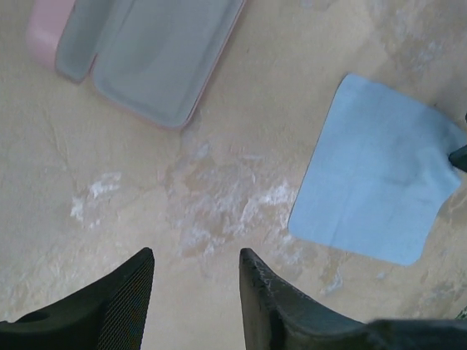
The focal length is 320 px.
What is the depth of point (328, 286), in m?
0.29
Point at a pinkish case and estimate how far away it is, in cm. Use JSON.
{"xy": [149, 53], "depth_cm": 21.6}
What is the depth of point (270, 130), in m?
0.25
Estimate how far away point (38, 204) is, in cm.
22.5
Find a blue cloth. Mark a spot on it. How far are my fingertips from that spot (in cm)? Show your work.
Where the fingertips would meet: at (196, 256), depth ≈ 14.8 cm
Blue cloth: at (380, 178), depth ≈ 27.4 cm
Forward = object depth − fingertip depth = 27.4 − 14.8 = 12.6 cm
Right of the fingertips ≈ 15.0 cm
Down from the fingertips ≈ -4.5 cm
Total distance = √(forward² + right² + down²) = √(12.6² + 15.0² + (-4.5)²) = 20.1 cm
